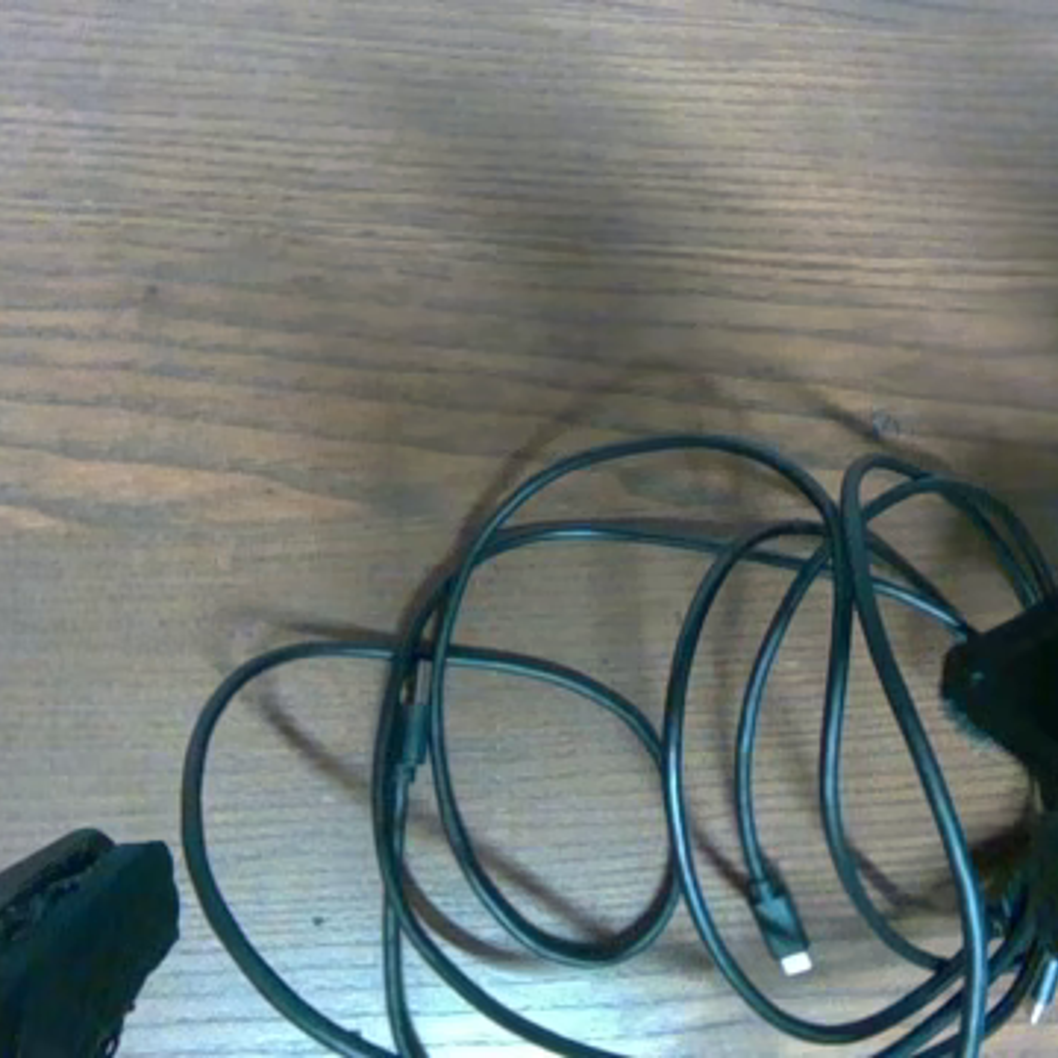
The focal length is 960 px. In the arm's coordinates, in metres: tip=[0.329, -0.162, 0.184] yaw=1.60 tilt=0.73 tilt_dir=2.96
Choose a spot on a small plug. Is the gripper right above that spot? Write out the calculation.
Small plug: pixel (777, 915)
Going straight down, the gripper lands at: (473, 810)
Gap right in the image ≈ 0.089 m
Gap up in the image ≈ -0.030 m
Image right, in the arm's axes = (cos(yaw), sin(yaw)) = (cos(1.60), sin(1.60)) = (-0.029, 1.000)
Image up, in the arm's axes = (-sin(yaw), cos(yaw)) = (-1.000, -0.029)
Move = gap right · image right + gap up · image up = 0.089 · (-0.029, 1.000) + (-0.030) · (-1.000, -0.029) = (0.027, 0.090) m
Goal = tip + move = (0.329, -0.162) + (0.027, 0.090) = (0.356, -0.072) m
Length of the move = √(0.027² + 0.090²) = 0.094 m
Lined up (within 0.02 m)? 0.094 ≥ 0.02, so no
